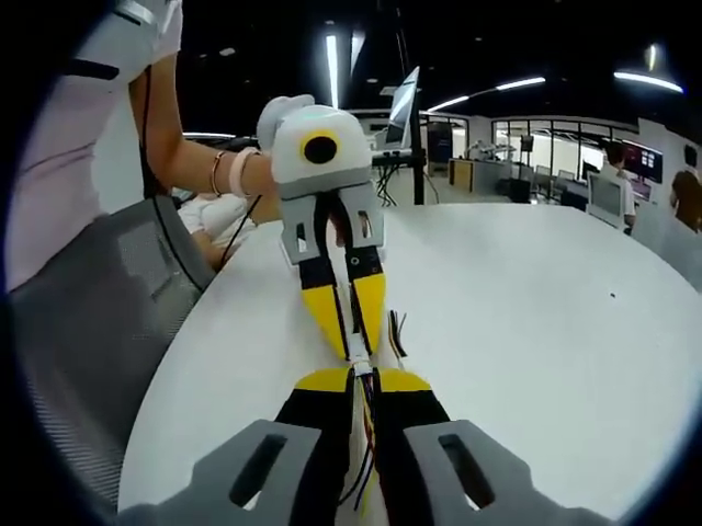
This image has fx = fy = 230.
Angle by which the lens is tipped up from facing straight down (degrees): 63
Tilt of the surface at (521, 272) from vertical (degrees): 90
